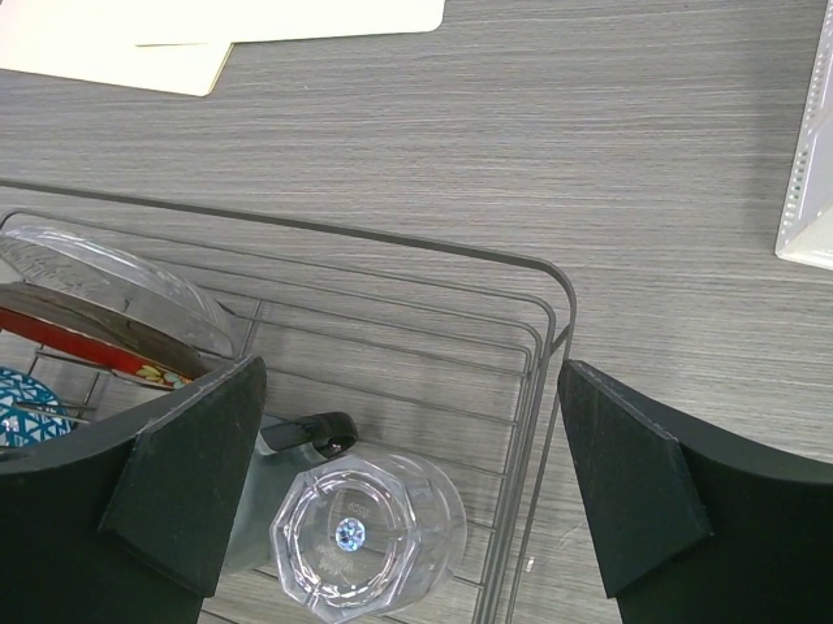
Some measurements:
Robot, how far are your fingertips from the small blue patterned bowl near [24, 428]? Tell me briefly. approx 30.2 centimetres
